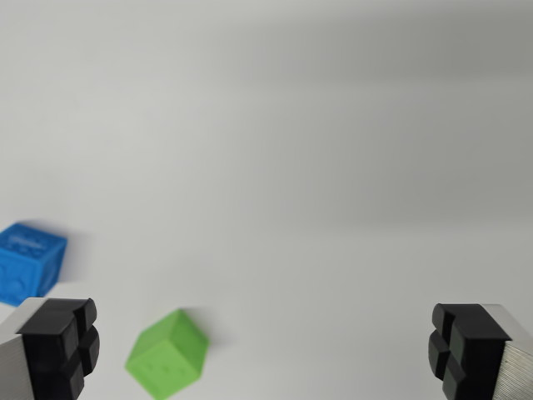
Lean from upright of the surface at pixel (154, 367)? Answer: 90 deg
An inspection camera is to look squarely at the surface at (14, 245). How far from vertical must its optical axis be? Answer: 89 deg
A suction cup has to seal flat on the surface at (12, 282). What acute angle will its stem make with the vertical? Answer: 1 deg
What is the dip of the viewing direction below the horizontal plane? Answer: 72 deg
